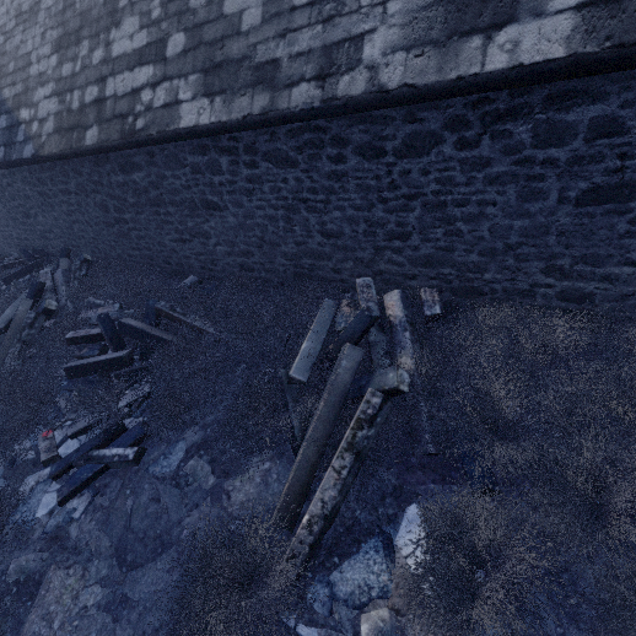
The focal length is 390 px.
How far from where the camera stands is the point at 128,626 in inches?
143

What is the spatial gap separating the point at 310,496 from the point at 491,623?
180 cm

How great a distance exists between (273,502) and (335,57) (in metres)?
4.23

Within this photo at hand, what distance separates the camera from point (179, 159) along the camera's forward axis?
5354 millimetres

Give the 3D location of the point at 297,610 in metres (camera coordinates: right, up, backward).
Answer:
(-0.18, -2.45, -3.31)

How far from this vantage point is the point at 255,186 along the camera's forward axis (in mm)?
5094

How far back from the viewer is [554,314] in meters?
4.43

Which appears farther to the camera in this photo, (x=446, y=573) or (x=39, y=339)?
(x=39, y=339)

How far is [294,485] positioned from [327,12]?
15.0 feet

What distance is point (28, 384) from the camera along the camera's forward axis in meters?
5.87

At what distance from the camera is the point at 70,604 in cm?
388

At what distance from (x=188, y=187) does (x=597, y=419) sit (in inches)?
221

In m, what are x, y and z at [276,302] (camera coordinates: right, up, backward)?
(-0.65, 0.24, -6.07)

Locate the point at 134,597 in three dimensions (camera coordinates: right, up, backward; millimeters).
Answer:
(-1803, -2727, -3802)

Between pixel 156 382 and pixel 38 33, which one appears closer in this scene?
pixel 156 382

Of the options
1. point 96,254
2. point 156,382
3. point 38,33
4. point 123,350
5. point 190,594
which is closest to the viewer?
point 190,594

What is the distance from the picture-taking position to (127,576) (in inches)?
156

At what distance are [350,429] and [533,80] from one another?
3.19 m

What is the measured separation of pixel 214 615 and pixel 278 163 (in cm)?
458

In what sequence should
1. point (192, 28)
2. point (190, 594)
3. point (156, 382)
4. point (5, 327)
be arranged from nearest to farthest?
point (190, 594), point (192, 28), point (156, 382), point (5, 327)

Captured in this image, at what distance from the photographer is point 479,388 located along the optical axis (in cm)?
405

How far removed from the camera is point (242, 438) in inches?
181

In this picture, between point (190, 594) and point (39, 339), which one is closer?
point (190, 594)
